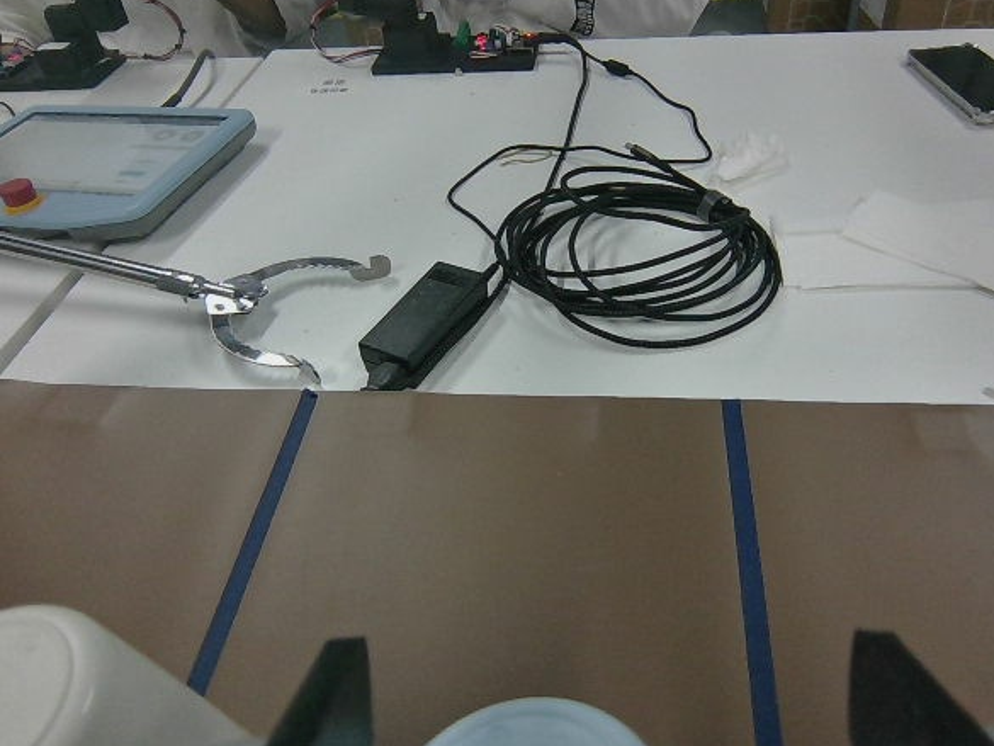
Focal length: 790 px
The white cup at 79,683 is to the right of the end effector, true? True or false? False
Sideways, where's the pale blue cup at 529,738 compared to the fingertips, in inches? Left by 0.6 in
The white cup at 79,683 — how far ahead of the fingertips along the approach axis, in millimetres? 7 mm
